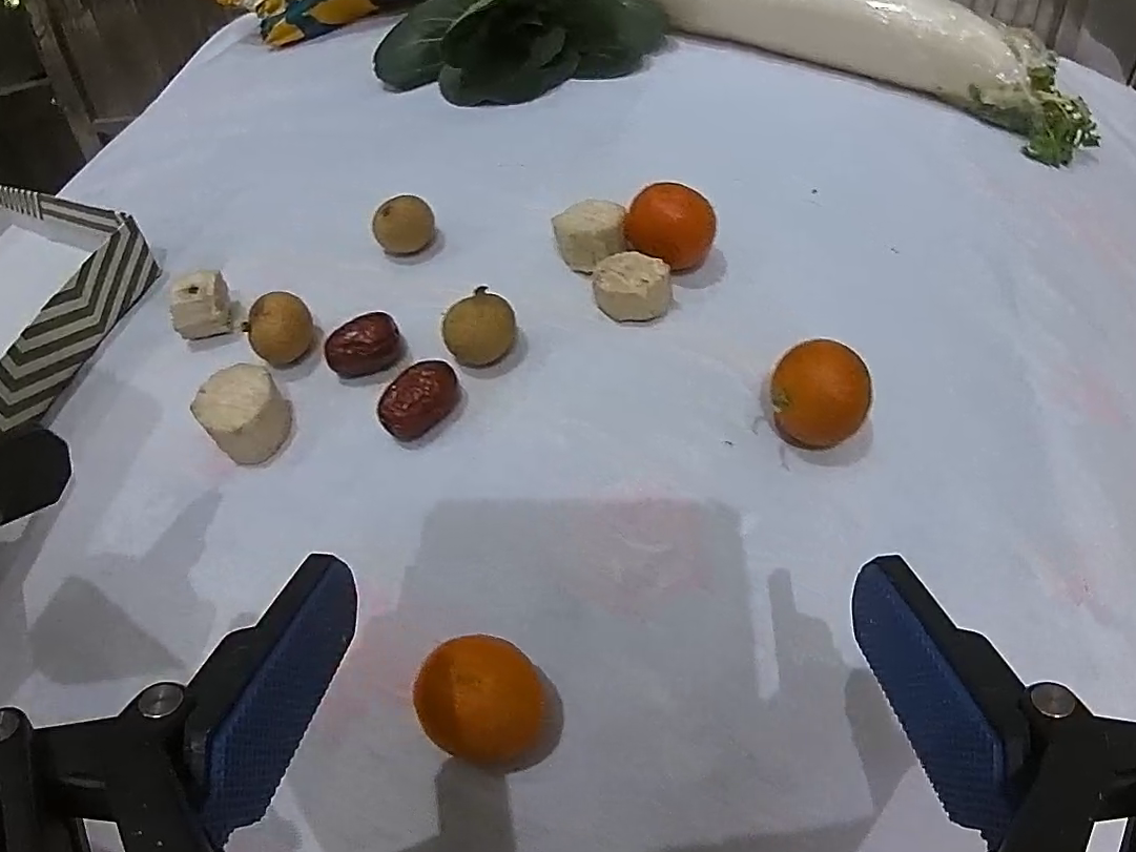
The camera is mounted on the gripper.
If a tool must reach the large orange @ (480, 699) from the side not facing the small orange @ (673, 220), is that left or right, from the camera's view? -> left
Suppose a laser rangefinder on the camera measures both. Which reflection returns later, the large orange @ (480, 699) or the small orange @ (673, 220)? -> the small orange
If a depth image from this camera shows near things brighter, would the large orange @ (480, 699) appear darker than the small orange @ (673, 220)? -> no
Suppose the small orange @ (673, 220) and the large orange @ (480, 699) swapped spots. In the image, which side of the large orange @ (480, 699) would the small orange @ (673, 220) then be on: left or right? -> left
